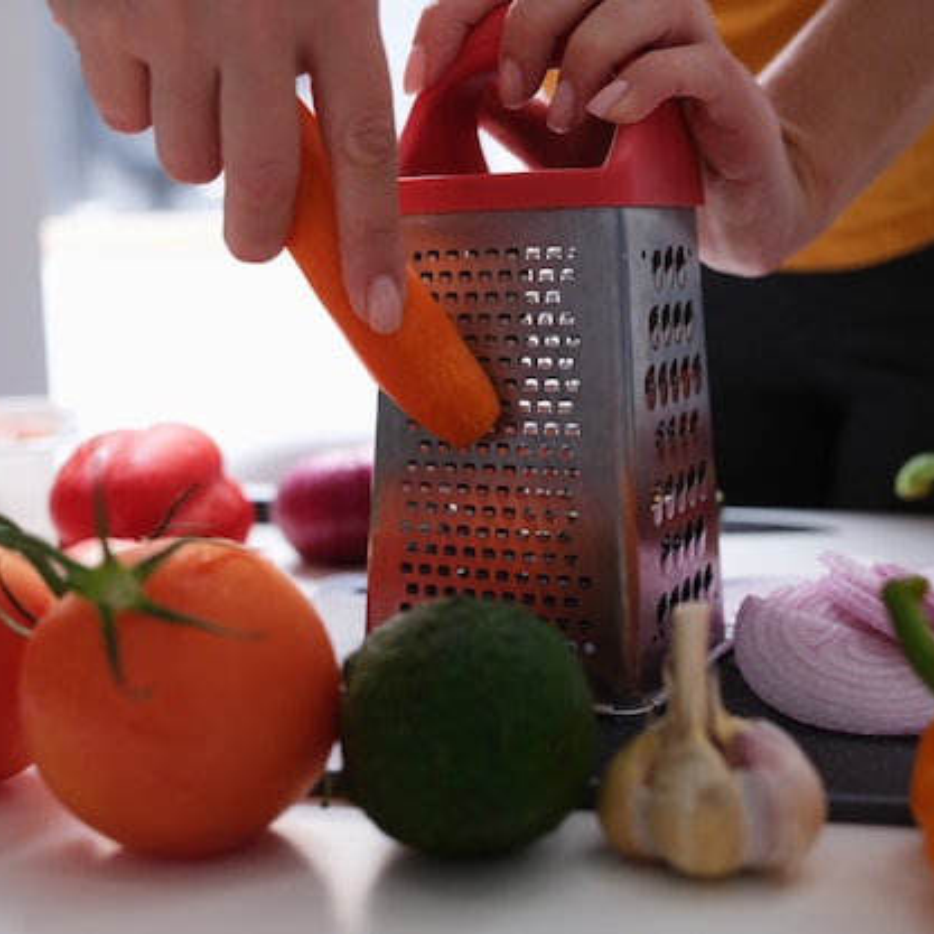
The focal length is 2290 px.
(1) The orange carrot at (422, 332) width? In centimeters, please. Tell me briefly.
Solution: A gripper closing on the orange carrot at (422, 332) needs an opening of about 2.8 centimetres.
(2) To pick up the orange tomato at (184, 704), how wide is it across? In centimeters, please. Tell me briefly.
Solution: Edge to edge, the orange tomato at (184, 704) spans 8.1 centimetres.
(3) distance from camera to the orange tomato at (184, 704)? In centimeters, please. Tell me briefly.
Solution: The depth of the orange tomato at (184, 704) is 57.1 centimetres.
